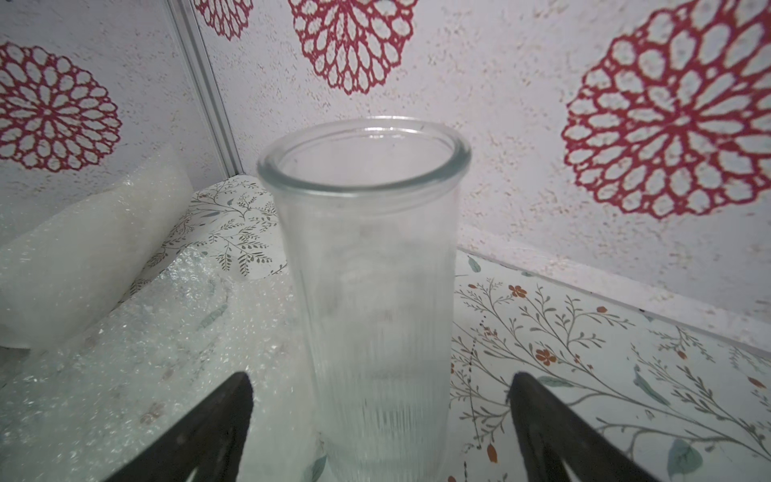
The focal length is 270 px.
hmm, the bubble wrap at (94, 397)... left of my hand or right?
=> left
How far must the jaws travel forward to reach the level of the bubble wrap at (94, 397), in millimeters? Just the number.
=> 84
